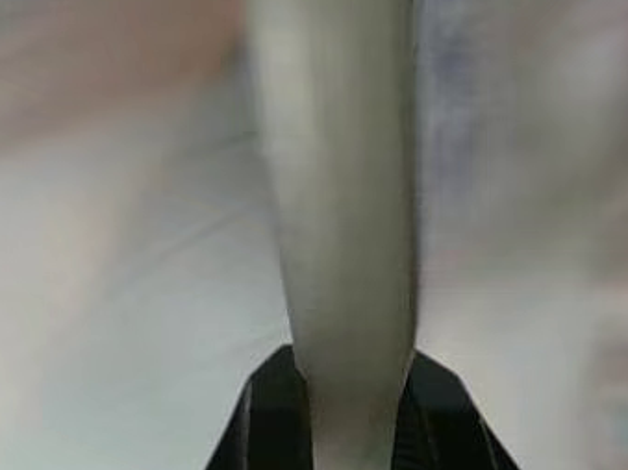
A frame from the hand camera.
- In this picture, how far from the camera is the point at (367, 189)?
- 8 cm
- How far does the camera sit from the thin pale sheet near (336, 169)?
- 8 cm
- Distance of the point at (330, 21) from camera < 3 cm? Write 1 for yes and 0 for no.
- 0
- Depth to the point at (306, 337), please.
- 9 cm
- Distance of the point at (336, 285) from the lens?
- 9 cm
- So how far away from us is the point at (406, 245) in this picture?
- 9 cm
- how far is the thin pale sheet near (336, 169) from the point at (360, 391) in real life
- 3 cm
- Guess how far the point at (356, 163) is from the lens.
- 8 cm
